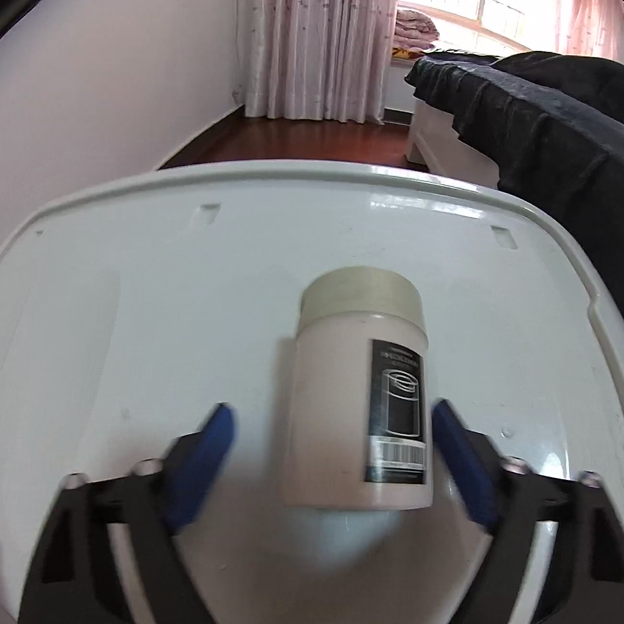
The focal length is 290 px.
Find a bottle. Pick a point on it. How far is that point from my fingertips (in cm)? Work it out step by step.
Where the fingertips would meet: pixel (335, 414), depth ≈ 12.9 cm
Bottle: pixel (360, 423), depth ≈ 7.8 cm
Ahead = object depth - fingertip depth = 7.8 - 12.9 = -5.1 cm
Right of the fingertips ≈ 0.6 cm
Down from the fingertips ≈ -1.2 cm
Straight-line distance = √(ahead² + right² + down²) = √((-5.1)² + 0.6² + (-1.2)²) = 5.3 cm
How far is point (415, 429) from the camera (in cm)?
8.2
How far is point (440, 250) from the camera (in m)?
0.173
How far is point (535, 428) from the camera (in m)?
0.109
